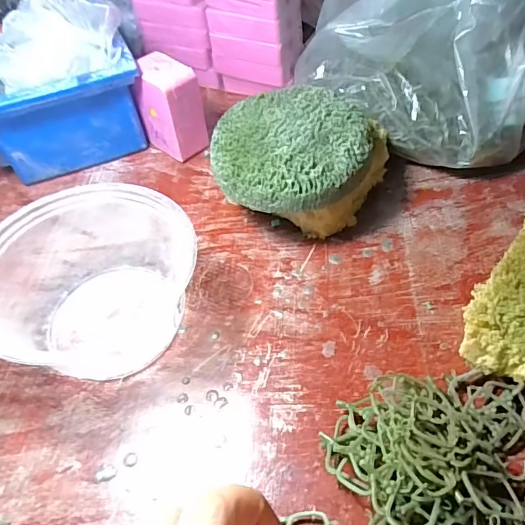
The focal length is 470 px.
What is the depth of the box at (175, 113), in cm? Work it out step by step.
Edge pixels: (153, 51), (189, 158)
True span ≈ 8.8 cm
Apparent span = √((189 − 153)² + (158 − 51)²) = 113 px
Depth = focal length × true span / apparent span = 470 × 8.8 / 113 = 36.6 cm
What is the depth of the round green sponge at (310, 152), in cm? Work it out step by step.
Edge pixels: (209, 158), (389, 158)
True span ≈ 12.5 cm
Apparent span = 389 − 209 = 180 px
Depth = focal length × true span / apparent span = 470 × 12.5 / 180 = 32.6 cm
